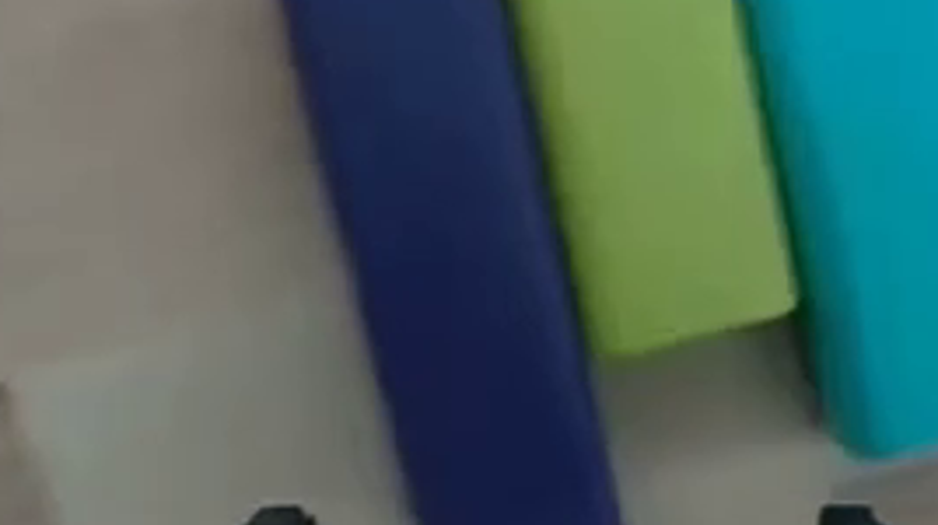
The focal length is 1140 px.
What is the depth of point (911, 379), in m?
0.13
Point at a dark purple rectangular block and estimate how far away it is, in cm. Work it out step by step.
Pixel: (400, 29)
Endpoints: (353, 278), (554, 231)
Size in the image = sqrt((554 - 353)^2 + (278 - 231)^2) = 206 px
True size ≈ 2.3 cm
Depth = focal length * true size / size in the image = 1140 * 2.3 / 206 = 12.7 cm
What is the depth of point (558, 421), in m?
0.13
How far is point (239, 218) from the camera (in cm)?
13.8
